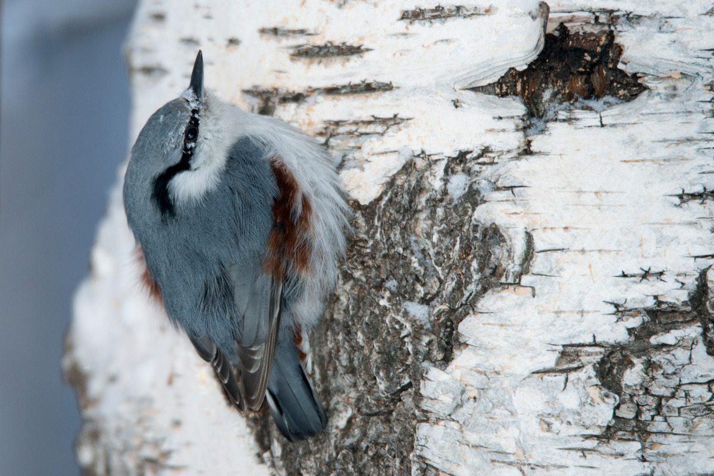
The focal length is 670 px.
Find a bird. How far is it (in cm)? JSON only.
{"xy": [240, 244], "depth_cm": 20.8}
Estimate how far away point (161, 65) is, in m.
0.229
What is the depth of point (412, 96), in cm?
18.5
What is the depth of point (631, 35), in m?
0.168
